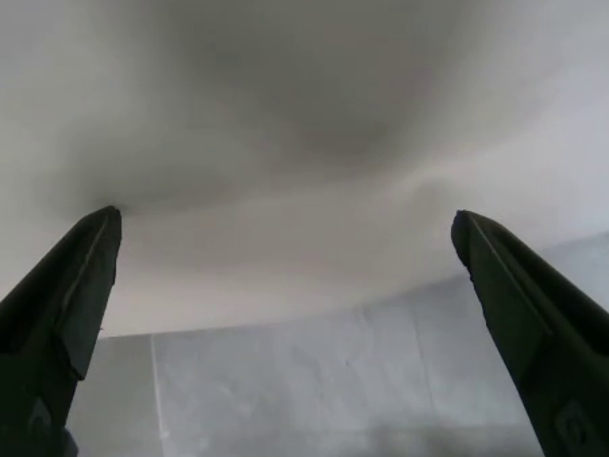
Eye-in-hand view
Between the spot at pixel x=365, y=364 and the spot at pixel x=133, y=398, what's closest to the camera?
the spot at pixel x=365, y=364
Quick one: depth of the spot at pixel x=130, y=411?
80.5 centimetres
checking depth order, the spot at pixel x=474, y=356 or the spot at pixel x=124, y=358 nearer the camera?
the spot at pixel x=474, y=356
